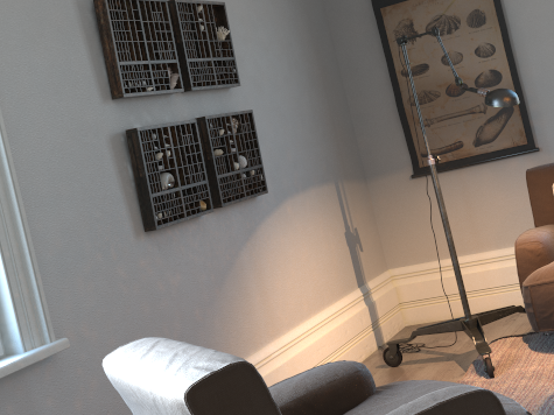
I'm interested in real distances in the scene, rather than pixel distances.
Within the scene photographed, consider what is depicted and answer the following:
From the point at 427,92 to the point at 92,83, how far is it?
259cm

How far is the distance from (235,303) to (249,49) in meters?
1.37

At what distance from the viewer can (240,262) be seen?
4807 millimetres

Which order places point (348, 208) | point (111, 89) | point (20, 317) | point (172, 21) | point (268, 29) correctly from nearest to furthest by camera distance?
1. point (20, 317)
2. point (111, 89)
3. point (172, 21)
4. point (268, 29)
5. point (348, 208)

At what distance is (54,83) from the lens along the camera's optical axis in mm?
3838

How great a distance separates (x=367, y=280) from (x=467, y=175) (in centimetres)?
85

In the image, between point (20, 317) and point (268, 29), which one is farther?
point (268, 29)

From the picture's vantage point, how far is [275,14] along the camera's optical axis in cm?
565

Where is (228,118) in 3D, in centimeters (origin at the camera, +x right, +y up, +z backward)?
(-23, 42, -481)

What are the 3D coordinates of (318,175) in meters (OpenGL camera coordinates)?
(0.23, 0.18, -5.75)

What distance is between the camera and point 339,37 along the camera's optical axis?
248 inches

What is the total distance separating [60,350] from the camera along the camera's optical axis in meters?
3.51

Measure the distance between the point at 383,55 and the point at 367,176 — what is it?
2.47 ft

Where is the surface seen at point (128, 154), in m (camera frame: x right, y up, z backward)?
(-0.59, 0.21, -4.18)

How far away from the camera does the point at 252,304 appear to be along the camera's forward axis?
4.83 metres

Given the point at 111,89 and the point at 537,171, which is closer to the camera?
the point at 111,89

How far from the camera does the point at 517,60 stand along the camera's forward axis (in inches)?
230

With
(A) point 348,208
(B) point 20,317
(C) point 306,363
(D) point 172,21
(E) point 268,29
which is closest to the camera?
(B) point 20,317

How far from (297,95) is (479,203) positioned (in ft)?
4.24

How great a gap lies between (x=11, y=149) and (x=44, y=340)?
2.14 ft

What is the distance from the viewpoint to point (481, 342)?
4.78 metres

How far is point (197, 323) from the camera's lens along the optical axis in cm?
440

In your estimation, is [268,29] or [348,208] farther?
[348,208]
